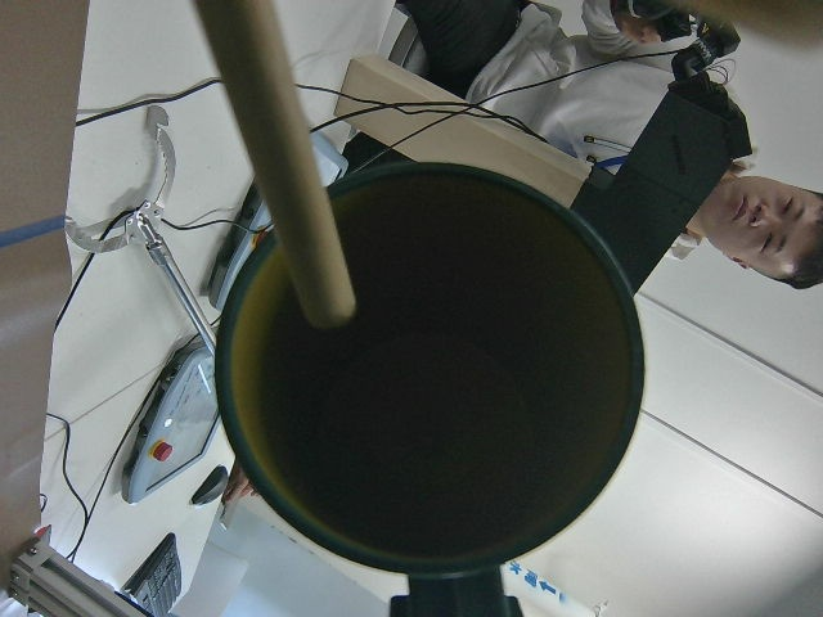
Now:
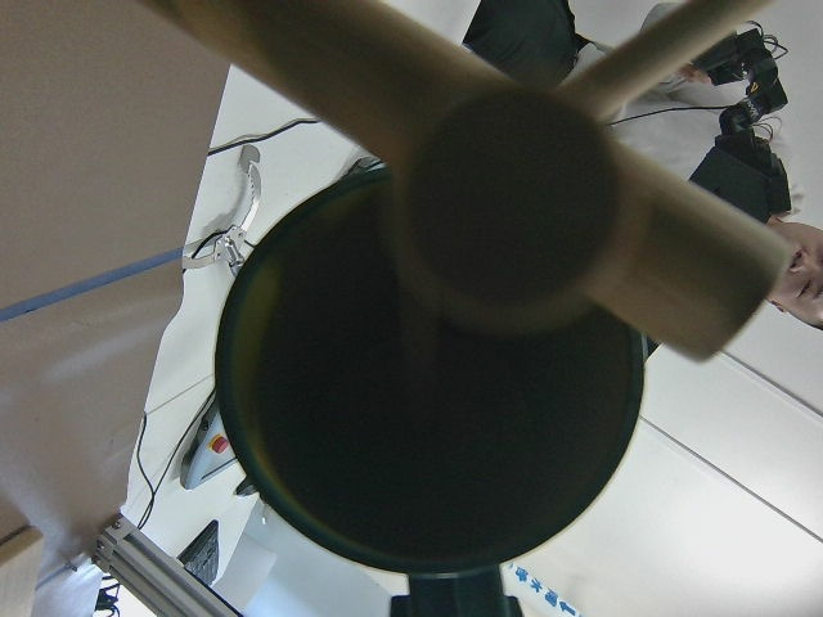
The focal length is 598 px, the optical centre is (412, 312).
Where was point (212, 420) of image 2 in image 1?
[151, 426]
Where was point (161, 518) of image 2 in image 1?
[104, 537]
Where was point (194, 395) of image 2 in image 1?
[127, 398]
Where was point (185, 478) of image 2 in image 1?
[127, 491]
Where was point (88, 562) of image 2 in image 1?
[5, 595]
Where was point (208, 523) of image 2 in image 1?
[164, 537]
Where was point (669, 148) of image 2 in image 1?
[620, 108]
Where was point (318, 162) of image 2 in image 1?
hidden
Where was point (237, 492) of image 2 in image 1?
[193, 502]
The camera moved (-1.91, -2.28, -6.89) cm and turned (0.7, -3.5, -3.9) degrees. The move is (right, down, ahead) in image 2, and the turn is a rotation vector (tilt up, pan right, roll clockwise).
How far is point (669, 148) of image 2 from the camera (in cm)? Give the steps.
In image 1: (620, 108)
Lens distortion: small
Corrected for the turn = (620, 108) rotated by (-0.7, 3.5, 3.9) degrees = (675, 127)
Disparity in y = 127 - 148 = -21 px
Pixels from centre = 127 - 312 = -185 px
Depth = (focal length × move down - pixels from centre × move ahead) / disparity = (598 × (-2.28) - (-185) × (-6.89)) / (-21) = (-1363.44 - 1274.65) / (-21) = -2638.09 / (-21) = 125.6 cm
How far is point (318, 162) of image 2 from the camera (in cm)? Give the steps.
In image 1: hidden, so can't triangulate
Depth ≈ 82.9 cm
